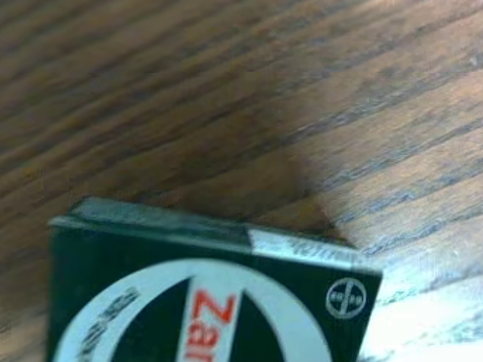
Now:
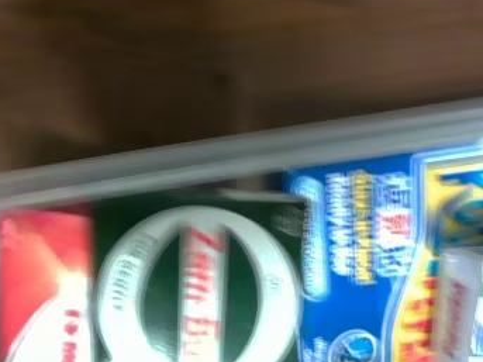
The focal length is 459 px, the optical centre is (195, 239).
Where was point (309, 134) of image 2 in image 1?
out of view
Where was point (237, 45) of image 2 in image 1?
out of view
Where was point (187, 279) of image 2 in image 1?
moved
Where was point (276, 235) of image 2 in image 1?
moved
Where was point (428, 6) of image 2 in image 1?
out of view
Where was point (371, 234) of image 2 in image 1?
out of view
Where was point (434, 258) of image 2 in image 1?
out of view
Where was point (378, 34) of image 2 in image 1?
out of view
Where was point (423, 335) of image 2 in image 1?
out of view
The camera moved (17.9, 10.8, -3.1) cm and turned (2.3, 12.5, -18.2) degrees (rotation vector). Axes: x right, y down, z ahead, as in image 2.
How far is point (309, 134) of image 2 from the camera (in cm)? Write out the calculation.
Same point in image 1: out of view, so can't triangulate
Estimated depth ≈ 18.8 cm
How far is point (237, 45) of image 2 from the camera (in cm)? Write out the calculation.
Same point in image 1: out of view, so can't triangulate
Estimated depth ≈ 17.7 cm
